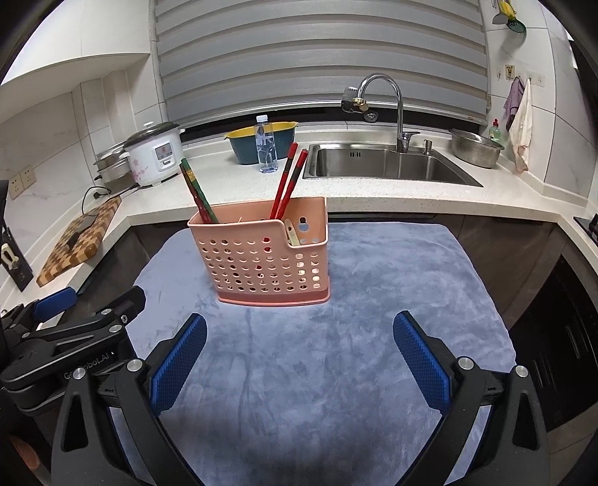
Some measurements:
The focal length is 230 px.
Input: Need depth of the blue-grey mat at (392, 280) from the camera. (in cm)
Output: The depth is 35.3 cm.
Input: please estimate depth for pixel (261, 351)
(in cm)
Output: It's 28.2 cm away.
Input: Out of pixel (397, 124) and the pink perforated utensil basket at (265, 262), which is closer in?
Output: The nearer one is the pink perforated utensil basket at (265, 262).
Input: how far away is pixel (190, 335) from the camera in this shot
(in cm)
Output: Roughly 9.2 cm.
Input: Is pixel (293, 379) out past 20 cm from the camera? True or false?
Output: true
